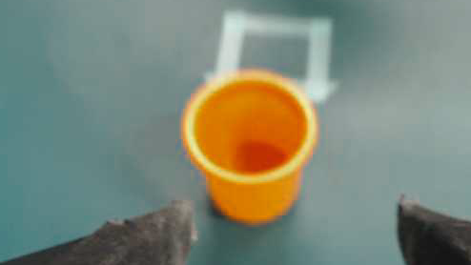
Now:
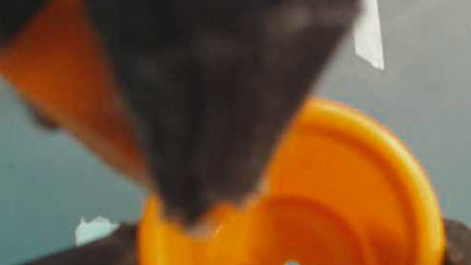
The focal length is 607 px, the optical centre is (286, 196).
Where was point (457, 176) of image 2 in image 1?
[458, 13]
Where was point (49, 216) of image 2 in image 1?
[210, 10]
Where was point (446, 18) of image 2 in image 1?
out of view
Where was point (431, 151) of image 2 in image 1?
out of view
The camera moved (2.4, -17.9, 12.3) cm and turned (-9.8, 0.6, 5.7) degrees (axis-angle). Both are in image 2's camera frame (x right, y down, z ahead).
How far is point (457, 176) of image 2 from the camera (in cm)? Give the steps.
In image 1: (458, 13)
Lens distortion: small
Corrected for the turn = (458, 13) rotated by (9.8, -0.6, -5.7) degrees = (438, -124)
Shift in y = -124 - 176 = -300 px
Pixels from centre = -124 - 196 = -320 px
Depth = (focal length × move down - pixels from centre × move ahead) / shift = (607 × (-17.9) - (-320) × 12.3) / (-300) = (-10865.3 - (-3936)) / (-300) = -6929.3 / (-300) = 23.1 cm
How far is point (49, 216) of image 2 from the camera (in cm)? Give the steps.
In image 1: (210, 10)
Lens distortion: small
Corrected for the turn = (210, 10) rotated by (9.8, -0.6, -5.7) degrees = (173, -102)
Shift in y = -102 - 216 = -318 px
Pixels from centre = -102 - 196 = -298 px
Depth = (focal length × move down - pixels from centre × move ahead) / shift = (607 × (-17.9) - (-298) × 12.3) / (-318) = (-10865.3 - (-3665.4)) / (-318) = -7199.9 / (-318) = 22.6 cm
